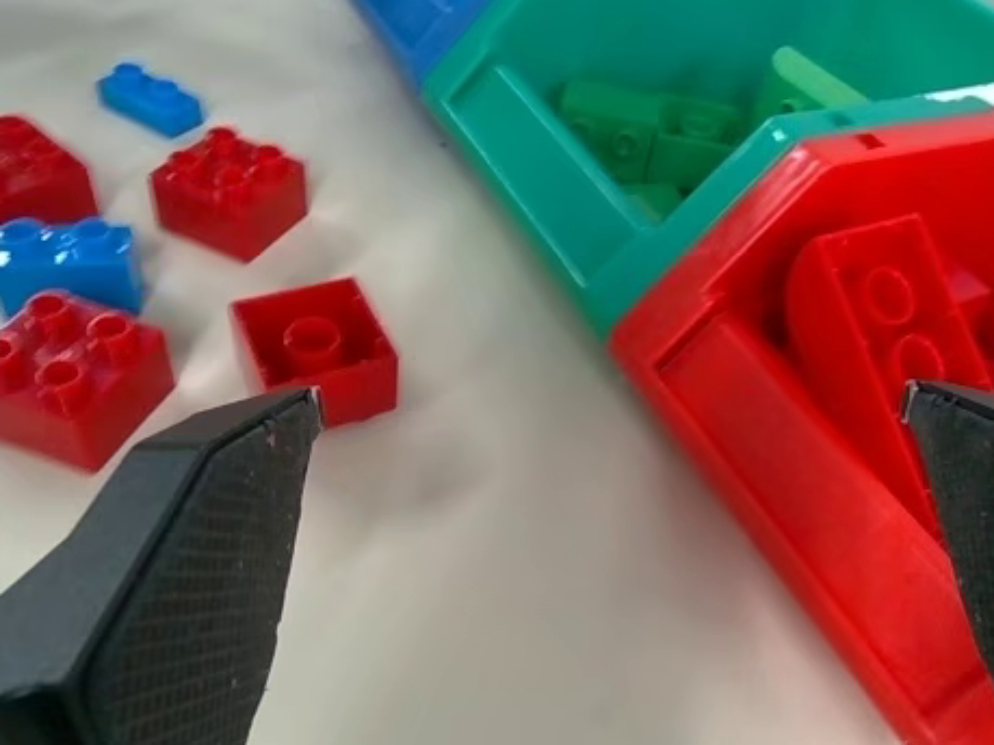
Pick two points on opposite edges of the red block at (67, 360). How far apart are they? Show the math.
Real span ≈ 3.5 cm
Opposite edges: (36, 450), (87, 303)
Span in the image = √((87 - 36)² + (450 - 303)²) = 156 px
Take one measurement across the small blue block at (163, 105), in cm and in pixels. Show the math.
Real span ≈ 3.4 cm
Opposite edges: (105, 78), (199, 122)
Span in the image = √((199 - 105)² + (122 - 78)²) = 104 px
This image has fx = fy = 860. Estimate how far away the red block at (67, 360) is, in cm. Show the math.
Depth = focal length × real span / span in the image = 860 × 3.5 / 156 = 19.3 cm
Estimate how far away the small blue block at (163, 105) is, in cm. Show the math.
Depth = focal length × real span / span in the image = 860 × 3.4 / 104 = 28.1 cm
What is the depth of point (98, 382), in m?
0.18
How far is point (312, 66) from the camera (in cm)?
32.3
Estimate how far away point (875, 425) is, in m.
0.17
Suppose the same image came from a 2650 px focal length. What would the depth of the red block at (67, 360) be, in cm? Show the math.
Depth = focal length × real span / span in the image = 2650 × 3.5 / 156 = 59.5 cm
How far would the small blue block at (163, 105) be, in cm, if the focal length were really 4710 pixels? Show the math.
Depth = focal length × real span / span in the image = 4710 × 3.4 / 104 = 154.0 cm
